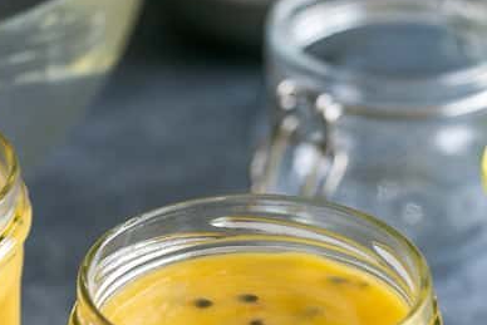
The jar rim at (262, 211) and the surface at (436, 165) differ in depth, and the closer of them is the jar rim at (262, 211).
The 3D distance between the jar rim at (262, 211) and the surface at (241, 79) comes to 24.5 cm.
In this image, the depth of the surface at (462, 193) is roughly 76.5 cm.
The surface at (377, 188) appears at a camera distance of 77.4 cm.
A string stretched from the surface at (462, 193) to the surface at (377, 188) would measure 2.4 cm.
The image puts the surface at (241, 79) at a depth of 85.5 cm.
